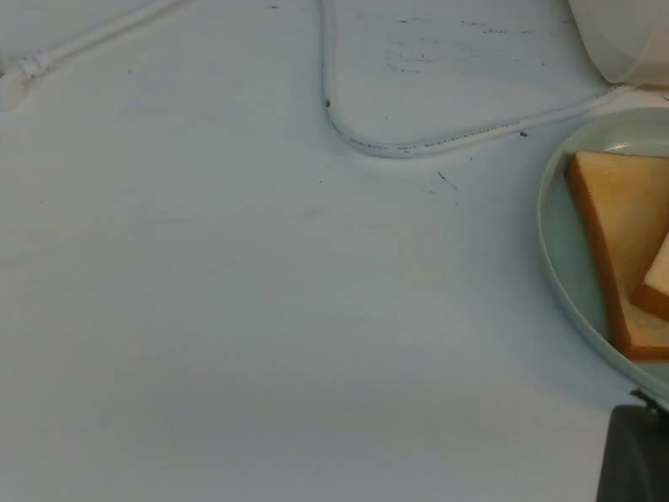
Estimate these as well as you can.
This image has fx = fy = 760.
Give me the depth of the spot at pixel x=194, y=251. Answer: ~14.5 inches.
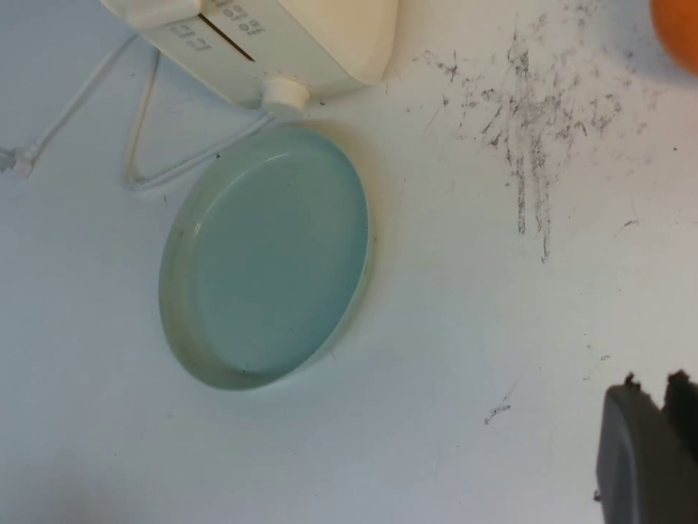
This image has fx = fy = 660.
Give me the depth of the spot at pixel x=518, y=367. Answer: ~13.7 inches.
